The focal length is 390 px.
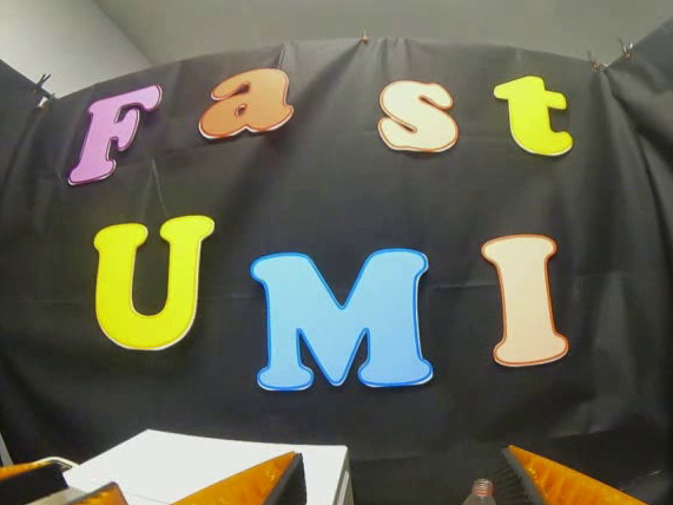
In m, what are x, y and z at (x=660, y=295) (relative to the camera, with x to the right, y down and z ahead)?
(0.718, 0.085, 0.612)

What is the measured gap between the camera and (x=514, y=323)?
696 millimetres

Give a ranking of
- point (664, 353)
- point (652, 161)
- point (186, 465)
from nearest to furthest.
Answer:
point (186, 465)
point (664, 353)
point (652, 161)

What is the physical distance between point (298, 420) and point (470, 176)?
688 millimetres

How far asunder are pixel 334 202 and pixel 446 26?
1.639 m

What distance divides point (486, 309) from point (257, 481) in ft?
2.266

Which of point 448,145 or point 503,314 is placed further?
point 448,145

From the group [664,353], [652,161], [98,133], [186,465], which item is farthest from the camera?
[98,133]

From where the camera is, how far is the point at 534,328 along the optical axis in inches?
27.19

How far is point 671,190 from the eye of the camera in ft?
2.042

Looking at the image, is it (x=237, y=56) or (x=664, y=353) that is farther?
(x=237, y=56)

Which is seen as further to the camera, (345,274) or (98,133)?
(98,133)

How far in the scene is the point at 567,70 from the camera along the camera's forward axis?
0.854m

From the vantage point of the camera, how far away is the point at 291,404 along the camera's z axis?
0.687 meters

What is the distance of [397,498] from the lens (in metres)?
0.611

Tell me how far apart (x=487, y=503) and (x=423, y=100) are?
0.956 metres

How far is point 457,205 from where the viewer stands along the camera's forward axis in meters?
0.768

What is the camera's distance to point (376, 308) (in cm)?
72.3

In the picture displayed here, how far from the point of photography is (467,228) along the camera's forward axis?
0.756m

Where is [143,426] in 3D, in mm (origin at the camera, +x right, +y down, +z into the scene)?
(-454, 413, 684)

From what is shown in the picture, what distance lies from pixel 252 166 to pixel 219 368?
0.484 metres

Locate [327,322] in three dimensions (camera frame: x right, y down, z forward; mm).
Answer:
(-20, 153, 721)

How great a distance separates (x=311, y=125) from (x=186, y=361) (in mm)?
637
